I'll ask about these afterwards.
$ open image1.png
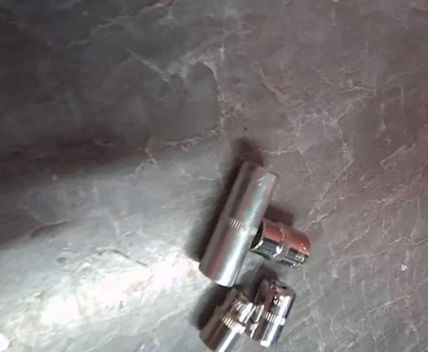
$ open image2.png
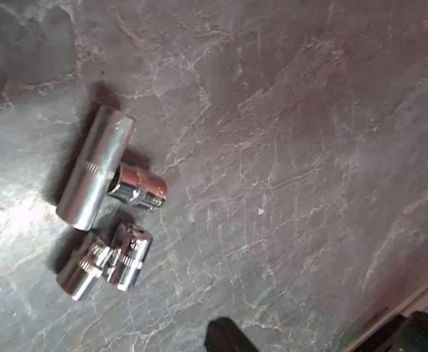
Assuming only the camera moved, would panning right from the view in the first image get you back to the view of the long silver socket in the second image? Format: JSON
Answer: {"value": "yes"}
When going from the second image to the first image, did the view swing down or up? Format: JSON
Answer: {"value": "up"}
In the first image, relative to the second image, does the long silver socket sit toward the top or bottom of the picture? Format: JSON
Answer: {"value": "bottom"}
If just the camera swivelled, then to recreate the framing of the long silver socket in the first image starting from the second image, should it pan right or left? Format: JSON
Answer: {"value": "left"}
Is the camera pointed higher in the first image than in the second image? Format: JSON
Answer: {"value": "yes"}
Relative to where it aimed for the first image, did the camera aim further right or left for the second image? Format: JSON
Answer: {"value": "right"}
